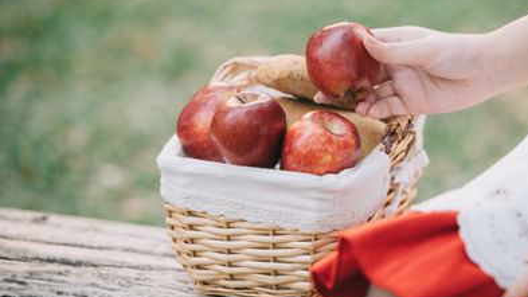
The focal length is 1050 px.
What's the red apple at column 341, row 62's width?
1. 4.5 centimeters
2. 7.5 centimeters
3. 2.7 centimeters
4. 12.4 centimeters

2. 7.5 centimeters

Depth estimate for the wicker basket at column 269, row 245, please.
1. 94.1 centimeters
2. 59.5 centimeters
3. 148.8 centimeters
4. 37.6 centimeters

1. 94.1 centimeters

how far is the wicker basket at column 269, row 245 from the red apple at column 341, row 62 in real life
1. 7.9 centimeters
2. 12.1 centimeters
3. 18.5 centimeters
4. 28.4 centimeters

3. 18.5 centimeters

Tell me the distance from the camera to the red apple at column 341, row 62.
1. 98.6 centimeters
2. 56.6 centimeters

1. 98.6 centimeters

